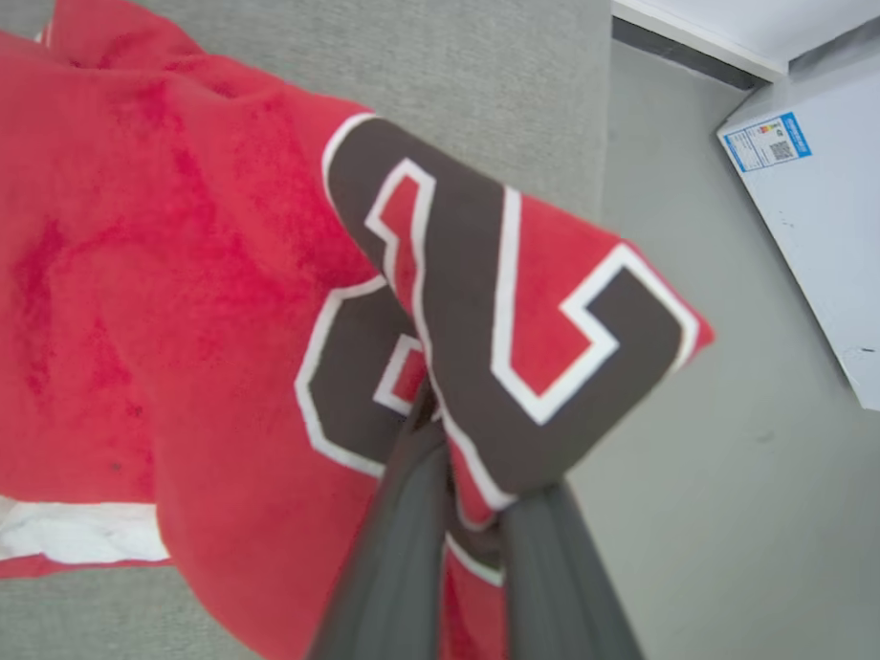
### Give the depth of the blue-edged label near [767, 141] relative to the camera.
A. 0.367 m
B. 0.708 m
B

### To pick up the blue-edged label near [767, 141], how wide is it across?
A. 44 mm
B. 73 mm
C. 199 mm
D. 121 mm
B

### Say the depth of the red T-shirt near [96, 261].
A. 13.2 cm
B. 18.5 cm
A

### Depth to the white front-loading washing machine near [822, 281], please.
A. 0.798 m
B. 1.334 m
A

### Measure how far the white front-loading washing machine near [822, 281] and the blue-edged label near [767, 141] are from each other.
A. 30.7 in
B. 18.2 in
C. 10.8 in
C

